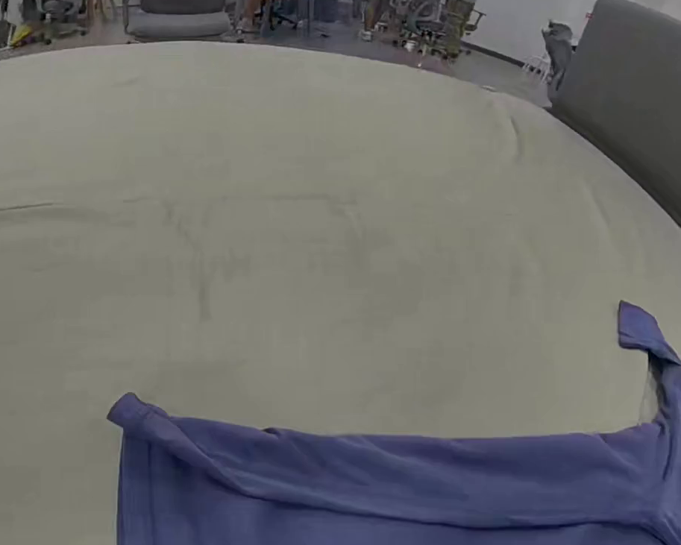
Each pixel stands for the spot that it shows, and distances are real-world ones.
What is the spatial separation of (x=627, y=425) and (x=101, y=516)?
43.4cm

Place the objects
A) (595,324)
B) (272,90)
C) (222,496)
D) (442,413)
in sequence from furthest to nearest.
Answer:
(272,90), (595,324), (442,413), (222,496)

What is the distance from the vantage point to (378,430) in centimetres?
26.9

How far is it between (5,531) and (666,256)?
0.999 m

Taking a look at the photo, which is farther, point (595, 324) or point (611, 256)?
point (611, 256)

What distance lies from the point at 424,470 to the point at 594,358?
0.253m

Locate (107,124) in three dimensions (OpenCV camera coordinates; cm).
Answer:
(-33.9, -23.9, 56.4)

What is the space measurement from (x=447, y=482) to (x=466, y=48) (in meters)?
7.982

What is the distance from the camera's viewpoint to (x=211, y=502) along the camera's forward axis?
20.9 centimetres

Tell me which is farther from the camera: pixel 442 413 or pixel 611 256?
pixel 611 256

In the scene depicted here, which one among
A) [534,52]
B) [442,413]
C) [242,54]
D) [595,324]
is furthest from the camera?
[534,52]

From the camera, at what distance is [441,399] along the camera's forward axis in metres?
0.302

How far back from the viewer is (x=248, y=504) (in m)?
0.213

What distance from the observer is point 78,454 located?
210 mm

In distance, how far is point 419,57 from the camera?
4.674 m

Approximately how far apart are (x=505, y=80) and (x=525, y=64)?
2.606 metres

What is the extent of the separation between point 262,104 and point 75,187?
37.5 cm

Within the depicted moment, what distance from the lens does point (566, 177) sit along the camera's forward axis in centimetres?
80.4

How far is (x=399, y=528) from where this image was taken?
221 mm

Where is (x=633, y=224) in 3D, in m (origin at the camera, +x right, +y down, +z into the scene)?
(0.589, -0.128, 0.741)

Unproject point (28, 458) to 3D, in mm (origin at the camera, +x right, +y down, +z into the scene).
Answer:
(-195, 104, 198)

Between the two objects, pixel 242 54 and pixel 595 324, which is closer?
pixel 595 324

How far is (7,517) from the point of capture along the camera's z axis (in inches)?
6.56
